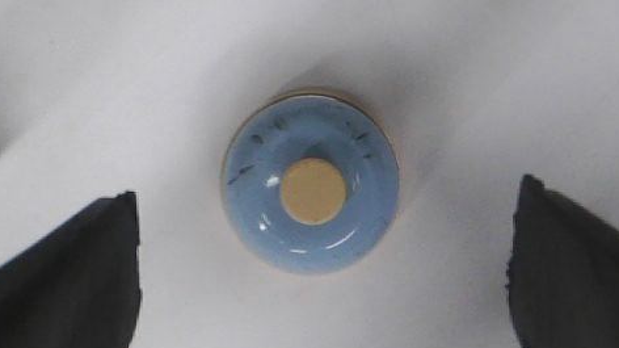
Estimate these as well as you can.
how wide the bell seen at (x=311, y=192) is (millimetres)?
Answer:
approximately 55 mm
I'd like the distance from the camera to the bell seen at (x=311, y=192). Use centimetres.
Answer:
approximately 19.1 cm
